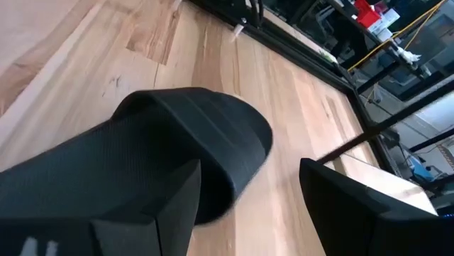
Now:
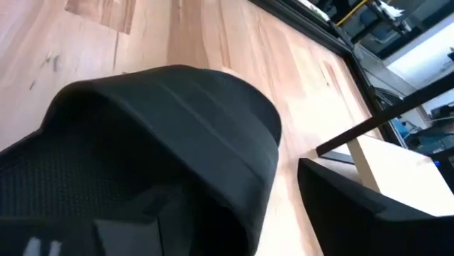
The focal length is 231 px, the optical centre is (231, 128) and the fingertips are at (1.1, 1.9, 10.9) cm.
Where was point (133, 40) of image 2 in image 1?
[167, 70]
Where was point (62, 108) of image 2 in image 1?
[126, 106]
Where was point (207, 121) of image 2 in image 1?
[213, 123]
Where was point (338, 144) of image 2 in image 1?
[327, 160]
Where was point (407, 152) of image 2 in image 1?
[396, 178]
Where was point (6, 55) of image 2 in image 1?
[90, 73]
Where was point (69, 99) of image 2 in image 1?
[132, 101]
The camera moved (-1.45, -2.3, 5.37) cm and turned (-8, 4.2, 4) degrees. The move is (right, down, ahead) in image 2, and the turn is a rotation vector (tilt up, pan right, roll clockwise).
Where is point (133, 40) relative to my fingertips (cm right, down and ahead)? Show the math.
Same point in image 1: (167, 70)
Lens distortion: small
Without the rotation = (167, 70) rotated by (8, -4.2, -4) degrees = (140, 38)
Parallax in x = 140 - 133 = 7 px, too small to triangulate
Depth: about 18.3 cm
Right of the camera = (x - centre x) * depth / focal length = (133 - 231) * 18.3 / 231 = -7.8 cm
Down from the camera = (y - centre y) * depth / focal length = (40 - 128) * 18.3 / 231 = -7.0 cm
Offset = (right, down, depth) - fingertips = (-7.8, -7.0, 18.3) - (1.1, 1.9, 10.9) = (-8.9, -8.9, 7.4) cm
Between the fingers? no
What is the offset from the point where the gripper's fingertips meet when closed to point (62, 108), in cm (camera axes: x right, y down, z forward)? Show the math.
Same point in image 1: (126, 106)
Lens distortion: small
Without the rotation = (126, 106) rotated by (8, -4.2, -4) degrees = (100, 80)
Parallax in x = 100 - 62 = 38 px
Pixels from centre = 100 - 231 = -131 px
Depth = (focal length * move right - pixels from centre * move ahead) / parallax = (231 * (-1.45) - (-131) * 5.37) / 38 = (-334.95 - (-703.47)) / 38 = 368.52 / 38 = 9.7 cm
Right of the camera = (x - centre x) * depth / focal length = (62 - 231) * 9.7 / 231 = -7.1 cm
Down from the camera = (y - centre y) * depth / focal length = (108 - 128) * 9.7 / 231 = -0.8 cm
Offset = (right, down, depth) - fingertips = (-7.1, -0.8, 9.7) - (1.1, 1.9, 10.9) = (-8.2, -2.7, -1.2) cm
Between the fingers? no
